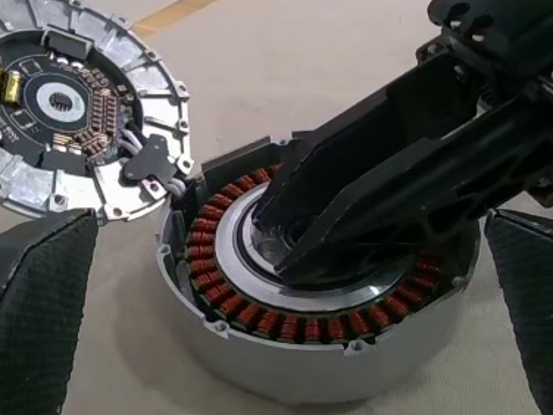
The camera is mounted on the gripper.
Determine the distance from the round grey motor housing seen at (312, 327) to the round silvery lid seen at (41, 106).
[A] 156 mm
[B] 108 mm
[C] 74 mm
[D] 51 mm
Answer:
B
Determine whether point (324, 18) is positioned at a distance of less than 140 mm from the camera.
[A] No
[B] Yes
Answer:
A
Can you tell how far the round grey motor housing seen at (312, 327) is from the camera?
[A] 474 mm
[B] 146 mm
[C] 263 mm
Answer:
B
